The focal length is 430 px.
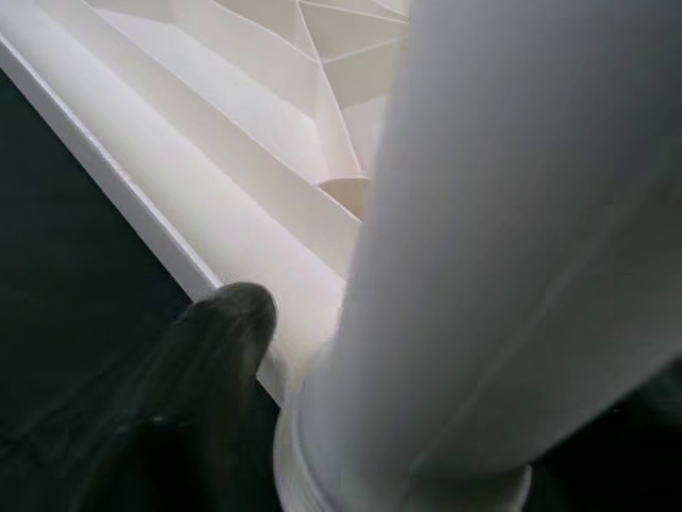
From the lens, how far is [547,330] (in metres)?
0.097

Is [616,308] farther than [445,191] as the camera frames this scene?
Yes

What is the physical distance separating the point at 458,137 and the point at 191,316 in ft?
0.174

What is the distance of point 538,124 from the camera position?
0.047 metres

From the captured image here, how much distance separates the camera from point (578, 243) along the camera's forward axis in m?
0.068

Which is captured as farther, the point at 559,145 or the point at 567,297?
the point at 567,297

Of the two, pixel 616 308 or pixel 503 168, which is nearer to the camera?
pixel 503 168

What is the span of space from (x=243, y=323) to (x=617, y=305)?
76 mm

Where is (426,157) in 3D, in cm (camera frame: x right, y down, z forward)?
(1.3, -1.4, 6.4)

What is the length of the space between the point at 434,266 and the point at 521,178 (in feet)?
0.057

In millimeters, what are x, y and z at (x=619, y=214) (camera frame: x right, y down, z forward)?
(36, -5, 55)

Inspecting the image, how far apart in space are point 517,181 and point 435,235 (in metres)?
0.014

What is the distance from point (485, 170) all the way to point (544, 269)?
0.155 ft

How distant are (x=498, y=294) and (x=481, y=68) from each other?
1.47 inches

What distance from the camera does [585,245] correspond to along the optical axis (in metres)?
0.063

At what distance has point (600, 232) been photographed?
5.9 centimetres

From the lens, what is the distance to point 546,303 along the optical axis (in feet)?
0.308

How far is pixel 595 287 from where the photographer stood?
0.067 m

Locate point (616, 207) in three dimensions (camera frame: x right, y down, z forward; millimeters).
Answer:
(35, -6, 54)

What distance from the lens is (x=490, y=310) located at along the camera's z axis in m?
0.086

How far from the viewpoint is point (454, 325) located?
7.1 cm
